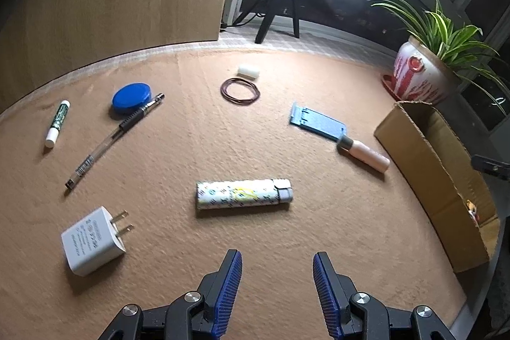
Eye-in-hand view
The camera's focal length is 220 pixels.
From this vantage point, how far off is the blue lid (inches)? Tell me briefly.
7.3 in or so.
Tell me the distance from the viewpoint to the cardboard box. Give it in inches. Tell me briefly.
8.6 in or so.
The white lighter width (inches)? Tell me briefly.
About 0.9 in, judging by the image.
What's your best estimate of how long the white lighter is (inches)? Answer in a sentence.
My estimate is 3.2 in.
